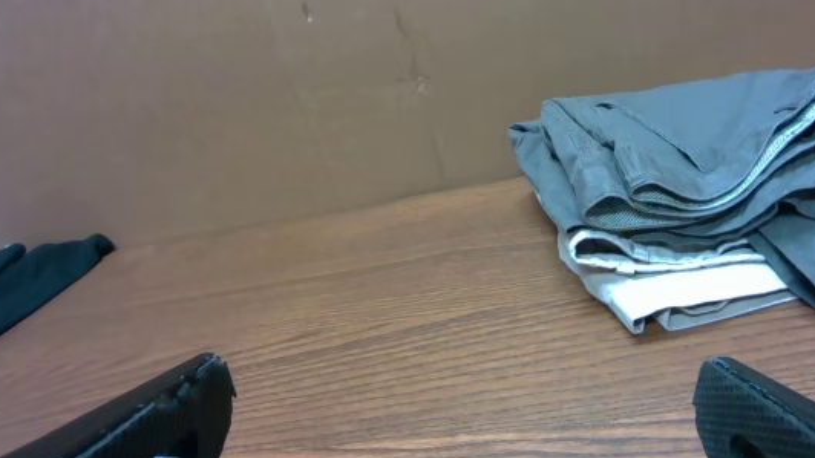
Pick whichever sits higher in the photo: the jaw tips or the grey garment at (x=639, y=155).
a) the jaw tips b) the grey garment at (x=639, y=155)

b

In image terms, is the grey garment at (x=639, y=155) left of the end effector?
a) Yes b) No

b

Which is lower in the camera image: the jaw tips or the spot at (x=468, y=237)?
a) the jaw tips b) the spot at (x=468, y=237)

a

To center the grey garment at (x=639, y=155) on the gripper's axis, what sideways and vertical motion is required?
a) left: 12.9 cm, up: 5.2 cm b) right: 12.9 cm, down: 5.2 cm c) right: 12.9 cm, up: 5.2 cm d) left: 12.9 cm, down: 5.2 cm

b

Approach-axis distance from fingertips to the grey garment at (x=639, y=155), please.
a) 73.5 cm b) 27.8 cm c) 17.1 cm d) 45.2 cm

b

